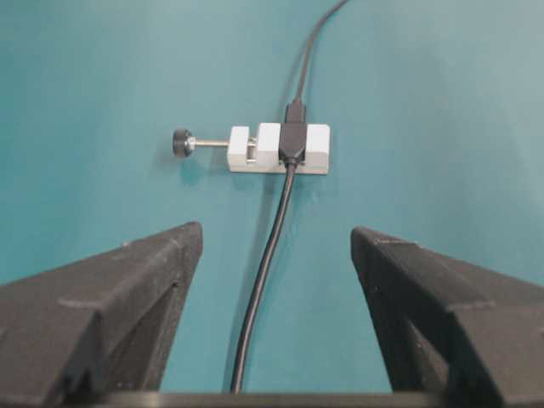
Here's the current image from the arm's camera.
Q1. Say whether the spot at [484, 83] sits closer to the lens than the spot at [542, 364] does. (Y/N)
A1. N

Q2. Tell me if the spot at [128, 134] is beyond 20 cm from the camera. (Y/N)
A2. Y

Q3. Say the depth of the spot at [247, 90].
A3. ~40.9 cm

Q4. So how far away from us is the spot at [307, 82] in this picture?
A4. ~41.2 cm

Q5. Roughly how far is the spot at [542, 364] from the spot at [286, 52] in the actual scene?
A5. ~39.4 cm

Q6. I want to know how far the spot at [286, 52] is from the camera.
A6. ~43.6 cm

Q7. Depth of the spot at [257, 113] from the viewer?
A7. ~39.3 cm

